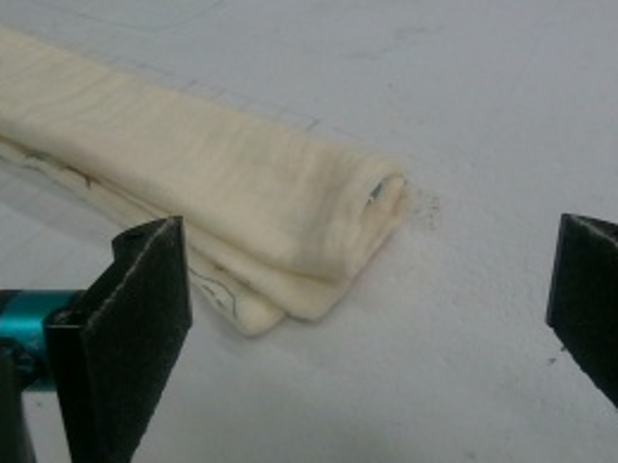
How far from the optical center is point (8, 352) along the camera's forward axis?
6.8cm

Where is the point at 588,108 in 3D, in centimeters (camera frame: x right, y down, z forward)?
(13.7, -6.1, 25.0)

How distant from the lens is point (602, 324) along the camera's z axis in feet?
0.282

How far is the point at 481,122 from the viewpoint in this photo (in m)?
0.245

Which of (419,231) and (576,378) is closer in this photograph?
(576,378)

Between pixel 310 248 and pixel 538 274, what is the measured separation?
0.082 metres

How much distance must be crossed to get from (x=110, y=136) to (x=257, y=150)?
61 mm

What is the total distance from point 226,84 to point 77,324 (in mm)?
231

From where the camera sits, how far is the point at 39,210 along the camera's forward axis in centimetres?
21.5

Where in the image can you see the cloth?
(120,157)

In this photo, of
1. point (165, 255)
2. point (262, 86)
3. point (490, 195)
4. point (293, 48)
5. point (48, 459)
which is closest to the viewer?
point (165, 255)

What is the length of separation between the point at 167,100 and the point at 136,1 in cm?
17.5

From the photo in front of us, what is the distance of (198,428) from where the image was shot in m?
0.148

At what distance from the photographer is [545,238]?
0.630 ft

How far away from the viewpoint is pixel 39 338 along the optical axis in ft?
0.236

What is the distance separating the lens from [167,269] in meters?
0.095

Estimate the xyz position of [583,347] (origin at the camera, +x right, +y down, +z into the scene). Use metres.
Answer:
(0.049, 0.021, 0.091)

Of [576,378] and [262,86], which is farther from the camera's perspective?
[262,86]
